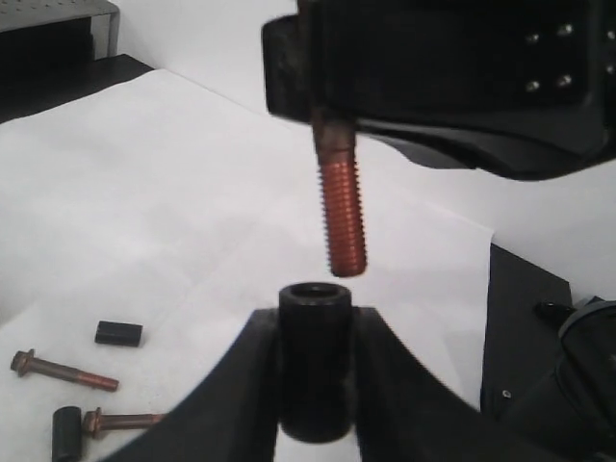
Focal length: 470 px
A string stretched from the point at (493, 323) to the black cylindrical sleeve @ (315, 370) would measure 50.3 centimeters.
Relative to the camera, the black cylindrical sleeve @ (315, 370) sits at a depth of 10.4 centimeters.
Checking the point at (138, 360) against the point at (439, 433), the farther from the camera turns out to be the point at (138, 360).
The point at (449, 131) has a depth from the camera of 11.8 centimeters.
